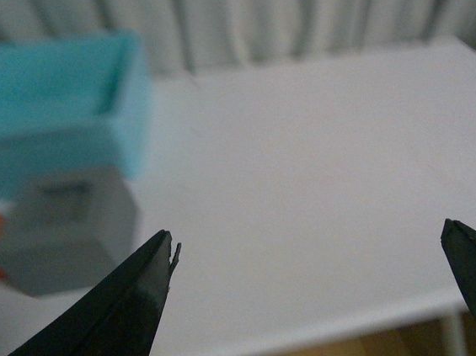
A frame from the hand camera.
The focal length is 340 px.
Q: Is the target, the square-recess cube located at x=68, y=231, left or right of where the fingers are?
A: left
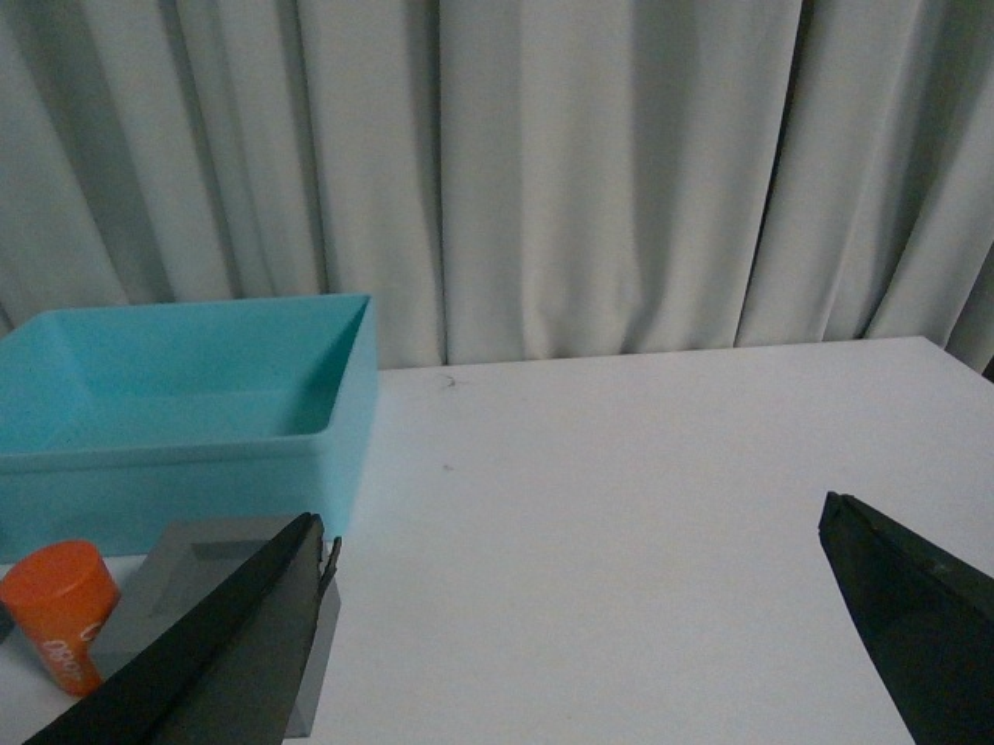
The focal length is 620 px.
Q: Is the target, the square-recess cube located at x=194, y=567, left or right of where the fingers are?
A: left
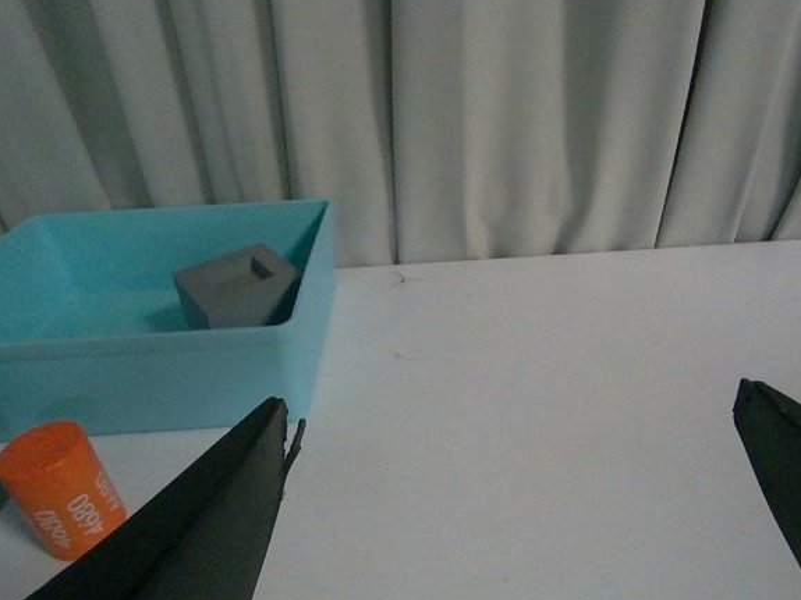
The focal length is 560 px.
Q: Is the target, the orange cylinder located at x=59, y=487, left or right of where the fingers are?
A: left
